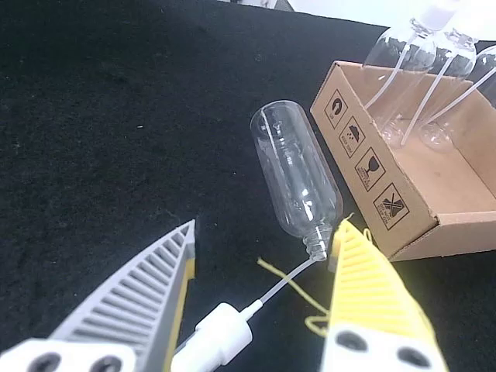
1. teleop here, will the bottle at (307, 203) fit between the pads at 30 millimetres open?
no
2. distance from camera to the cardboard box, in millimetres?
226 millimetres
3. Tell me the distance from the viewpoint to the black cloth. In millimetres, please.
260 millimetres
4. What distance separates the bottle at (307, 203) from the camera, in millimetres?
212 millimetres
